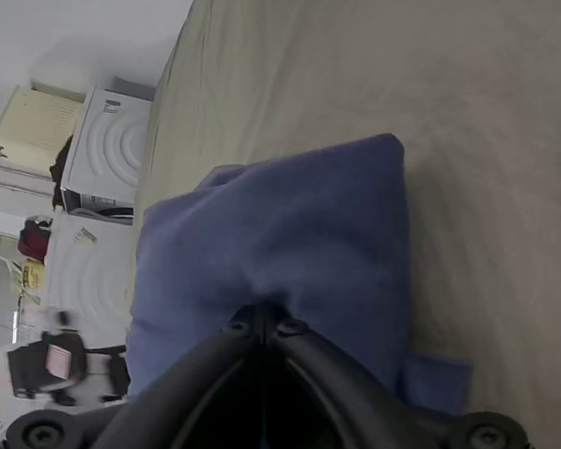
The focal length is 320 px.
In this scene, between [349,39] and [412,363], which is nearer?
[412,363]

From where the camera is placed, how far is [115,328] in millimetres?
1120

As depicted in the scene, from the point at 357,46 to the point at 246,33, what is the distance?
193 millimetres

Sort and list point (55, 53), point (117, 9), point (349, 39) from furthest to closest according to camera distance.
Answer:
point (55, 53) > point (117, 9) > point (349, 39)

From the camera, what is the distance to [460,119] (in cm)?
8.8

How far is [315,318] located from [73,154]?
1442 millimetres

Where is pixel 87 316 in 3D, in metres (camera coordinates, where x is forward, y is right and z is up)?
(1.074, -0.740, -0.386)

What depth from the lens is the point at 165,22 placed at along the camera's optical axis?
3.576 feet

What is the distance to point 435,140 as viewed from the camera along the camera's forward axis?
0.10m

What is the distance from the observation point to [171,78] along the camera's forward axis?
0.82m

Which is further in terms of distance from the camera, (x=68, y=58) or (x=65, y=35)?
(x=68, y=58)

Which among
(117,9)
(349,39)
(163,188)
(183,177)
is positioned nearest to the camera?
(349,39)

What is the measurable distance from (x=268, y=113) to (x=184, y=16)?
1.21 metres

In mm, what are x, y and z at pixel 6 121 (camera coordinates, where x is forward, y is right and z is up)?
(1181, -1423, 470)

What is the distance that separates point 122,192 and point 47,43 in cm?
86.3

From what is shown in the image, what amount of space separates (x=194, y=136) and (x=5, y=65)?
1.75 meters

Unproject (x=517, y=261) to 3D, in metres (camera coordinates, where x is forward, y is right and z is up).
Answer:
(0.071, 0.063, -0.012)

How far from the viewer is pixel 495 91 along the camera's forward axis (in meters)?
0.08

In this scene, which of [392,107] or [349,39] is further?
[349,39]

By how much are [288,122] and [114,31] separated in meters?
1.42

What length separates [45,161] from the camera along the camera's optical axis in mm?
1350

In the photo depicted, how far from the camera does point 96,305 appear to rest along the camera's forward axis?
3.622 feet

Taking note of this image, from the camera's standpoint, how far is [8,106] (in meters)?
1.20
